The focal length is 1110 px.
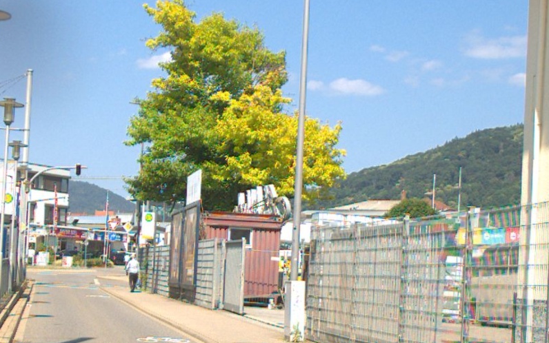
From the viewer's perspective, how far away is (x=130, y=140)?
56.0 m

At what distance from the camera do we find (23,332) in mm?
21702

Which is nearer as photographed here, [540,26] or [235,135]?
[540,26]

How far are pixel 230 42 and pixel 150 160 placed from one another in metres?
6.92

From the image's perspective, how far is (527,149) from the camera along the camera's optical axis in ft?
69.1

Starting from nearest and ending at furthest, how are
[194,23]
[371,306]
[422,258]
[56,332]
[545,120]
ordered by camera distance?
[422,258] < [371,306] < [545,120] < [56,332] < [194,23]

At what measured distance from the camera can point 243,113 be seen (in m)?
51.6

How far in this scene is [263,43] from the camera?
59.4 meters

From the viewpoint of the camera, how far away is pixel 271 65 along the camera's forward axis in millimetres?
58895

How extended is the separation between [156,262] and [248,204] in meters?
5.34

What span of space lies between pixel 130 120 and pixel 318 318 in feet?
112

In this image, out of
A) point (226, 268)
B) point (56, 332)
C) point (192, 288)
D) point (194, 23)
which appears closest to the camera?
point (56, 332)

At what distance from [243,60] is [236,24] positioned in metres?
2.01

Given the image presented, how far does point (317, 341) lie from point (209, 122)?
33.1 metres

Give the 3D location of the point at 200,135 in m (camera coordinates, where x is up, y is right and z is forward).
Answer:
(1.59, -3.43, 51.55)

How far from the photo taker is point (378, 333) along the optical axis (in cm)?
1707

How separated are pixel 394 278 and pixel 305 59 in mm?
6409

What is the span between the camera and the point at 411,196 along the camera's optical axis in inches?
2586

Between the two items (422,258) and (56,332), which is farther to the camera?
(56,332)

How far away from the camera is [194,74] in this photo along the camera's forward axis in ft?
178

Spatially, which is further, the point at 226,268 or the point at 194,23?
the point at 194,23

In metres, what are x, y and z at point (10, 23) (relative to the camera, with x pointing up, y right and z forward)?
(2.01, -3.75, 15.77)

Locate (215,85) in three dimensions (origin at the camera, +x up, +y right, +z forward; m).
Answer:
(3.99, -2.90, 54.83)
